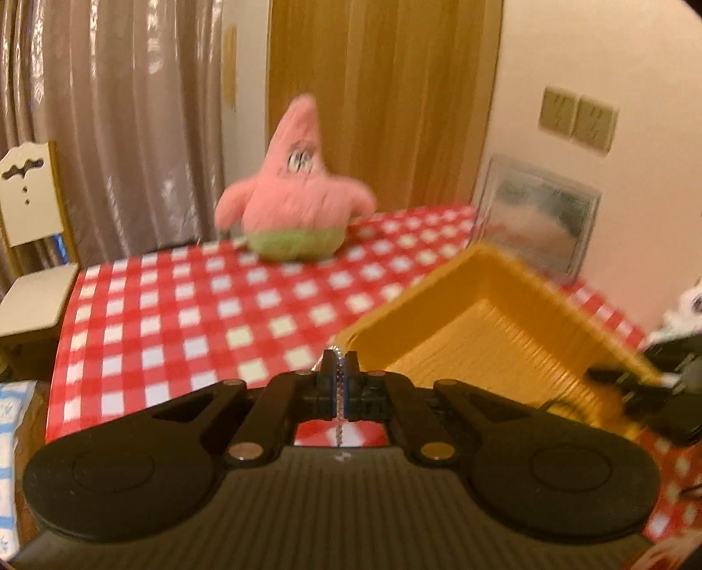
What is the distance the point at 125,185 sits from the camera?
3.601 ft

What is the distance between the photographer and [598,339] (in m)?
0.23

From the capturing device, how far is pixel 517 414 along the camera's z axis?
0.07m

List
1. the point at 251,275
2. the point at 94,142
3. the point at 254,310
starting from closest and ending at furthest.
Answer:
the point at 254,310, the point at 251,275, the point at 94,142

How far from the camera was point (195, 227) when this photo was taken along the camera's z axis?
135.4 centimetres

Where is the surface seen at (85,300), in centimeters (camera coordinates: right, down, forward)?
(-38.5, 3.3, 37.8)

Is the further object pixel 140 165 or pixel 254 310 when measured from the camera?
pixel 140 165

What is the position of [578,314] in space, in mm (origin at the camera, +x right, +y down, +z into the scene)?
(226, 35, 252)

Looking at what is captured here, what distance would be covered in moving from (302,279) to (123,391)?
28.9 centimetres

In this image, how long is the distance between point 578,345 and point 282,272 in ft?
1.31

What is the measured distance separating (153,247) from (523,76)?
1505 mm

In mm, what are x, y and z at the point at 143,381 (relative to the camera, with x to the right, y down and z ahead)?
(-216, 113, 295)

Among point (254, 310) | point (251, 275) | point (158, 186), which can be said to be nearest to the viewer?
point (254, 310)

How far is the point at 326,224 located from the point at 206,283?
0.19 metres

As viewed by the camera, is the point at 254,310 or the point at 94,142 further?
the point at 94,142

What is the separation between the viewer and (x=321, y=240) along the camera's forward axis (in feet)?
1.56

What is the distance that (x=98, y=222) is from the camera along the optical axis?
1.12m

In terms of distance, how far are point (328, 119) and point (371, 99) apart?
0.292ft

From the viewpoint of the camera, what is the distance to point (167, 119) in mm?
1041

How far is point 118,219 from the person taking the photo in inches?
45.33

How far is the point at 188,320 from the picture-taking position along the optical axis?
0.38 m

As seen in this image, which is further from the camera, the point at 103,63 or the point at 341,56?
the point at 103,63

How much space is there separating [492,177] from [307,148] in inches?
12.60
